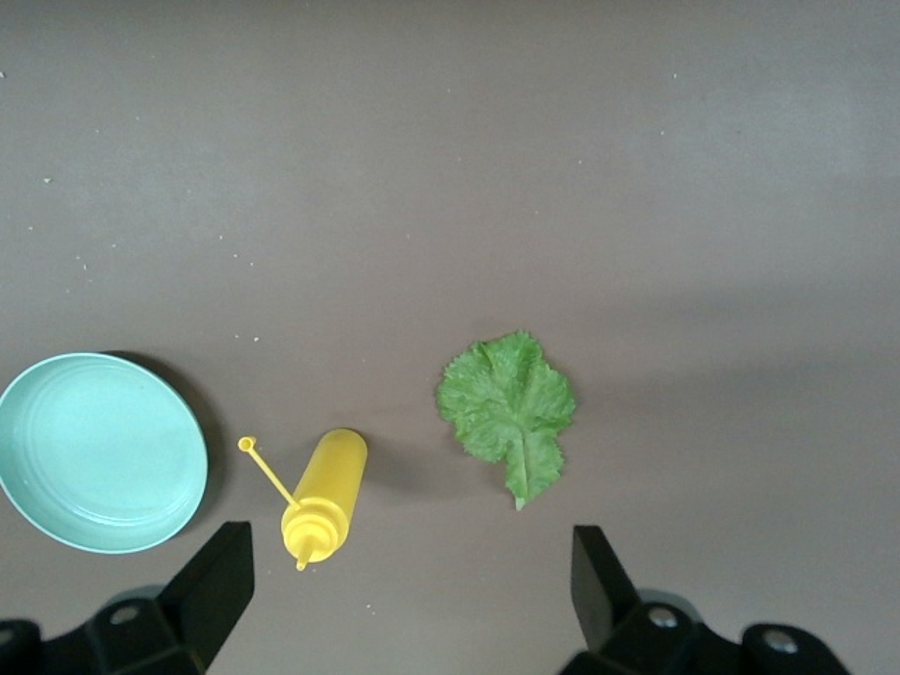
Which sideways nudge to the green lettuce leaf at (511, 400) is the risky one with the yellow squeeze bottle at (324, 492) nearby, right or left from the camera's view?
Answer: Left
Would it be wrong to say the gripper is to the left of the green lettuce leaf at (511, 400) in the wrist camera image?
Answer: No
